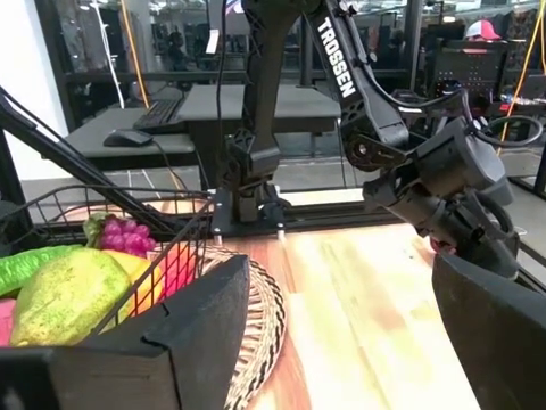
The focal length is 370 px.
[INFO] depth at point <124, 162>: 94.4cm.
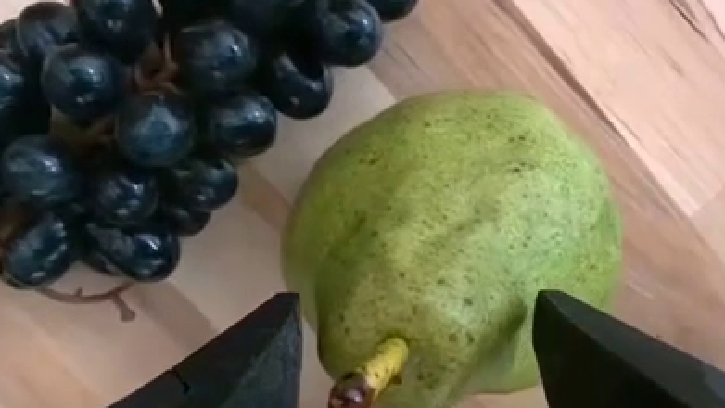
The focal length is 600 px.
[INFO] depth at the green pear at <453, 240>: 10.6cm.
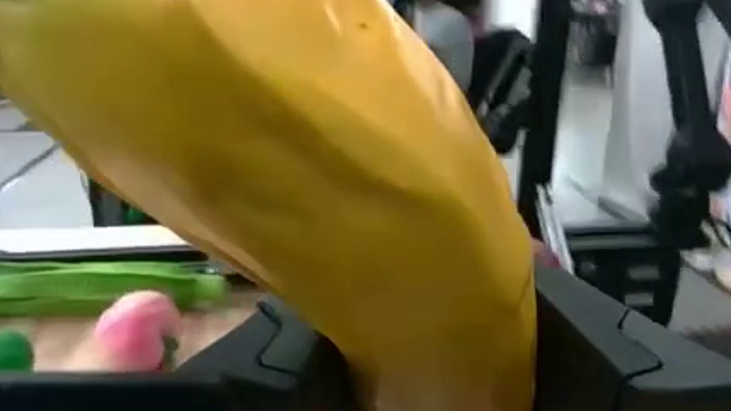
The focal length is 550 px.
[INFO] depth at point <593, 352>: 6.5cm.
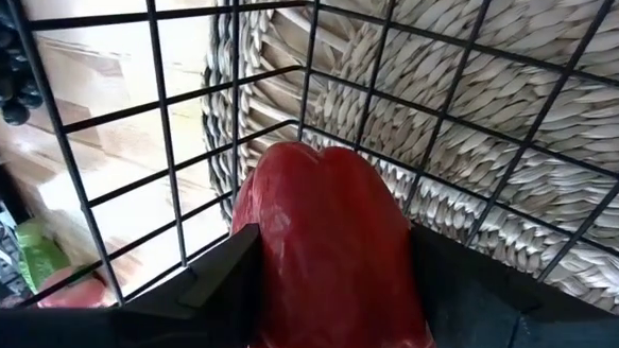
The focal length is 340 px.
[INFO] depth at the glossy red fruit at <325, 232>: 8.4cm.
